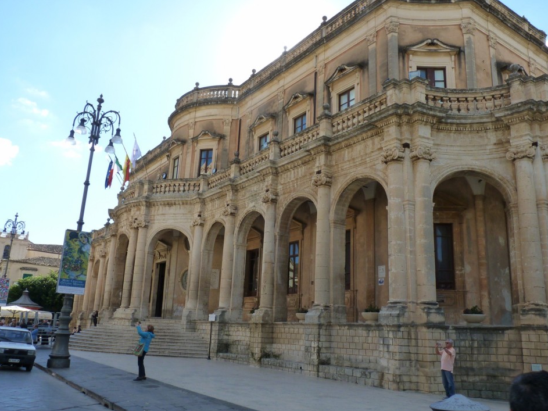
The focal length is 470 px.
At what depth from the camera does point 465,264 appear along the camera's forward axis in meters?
15.8

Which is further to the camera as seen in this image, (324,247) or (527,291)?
(324,247)

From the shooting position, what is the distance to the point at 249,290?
78.8 ft

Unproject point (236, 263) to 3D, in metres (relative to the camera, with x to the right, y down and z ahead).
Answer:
(-1.62, 2.53, 20.46)

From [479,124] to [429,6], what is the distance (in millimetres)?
6425

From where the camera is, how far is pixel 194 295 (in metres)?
22.2

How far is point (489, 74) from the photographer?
57.4 feet

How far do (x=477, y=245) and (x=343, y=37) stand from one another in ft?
33.5

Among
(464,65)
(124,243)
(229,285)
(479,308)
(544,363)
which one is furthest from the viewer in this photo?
(124,243)

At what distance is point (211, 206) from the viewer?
23024mm

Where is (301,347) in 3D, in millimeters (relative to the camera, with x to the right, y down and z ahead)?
(909, 4717, 15634)

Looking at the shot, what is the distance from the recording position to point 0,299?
28263mm

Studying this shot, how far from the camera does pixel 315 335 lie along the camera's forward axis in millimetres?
14642

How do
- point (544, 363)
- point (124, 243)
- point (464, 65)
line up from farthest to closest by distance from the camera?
point (124, 243)
point (464, 65)
point (544, 363)

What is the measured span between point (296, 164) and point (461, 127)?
20.2ft

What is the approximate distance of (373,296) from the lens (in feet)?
55.3

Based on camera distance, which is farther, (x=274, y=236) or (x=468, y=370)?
(x=274, y=236)

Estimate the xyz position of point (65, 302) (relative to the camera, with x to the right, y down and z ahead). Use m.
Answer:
(-6.32, 2.94, 14.37)

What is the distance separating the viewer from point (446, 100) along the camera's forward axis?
47.4ft

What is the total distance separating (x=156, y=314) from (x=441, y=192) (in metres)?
19.1

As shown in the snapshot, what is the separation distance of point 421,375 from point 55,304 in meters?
53.1

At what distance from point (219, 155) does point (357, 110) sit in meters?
12.0

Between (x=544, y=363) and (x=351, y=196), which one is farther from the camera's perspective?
(x=351, y=196)
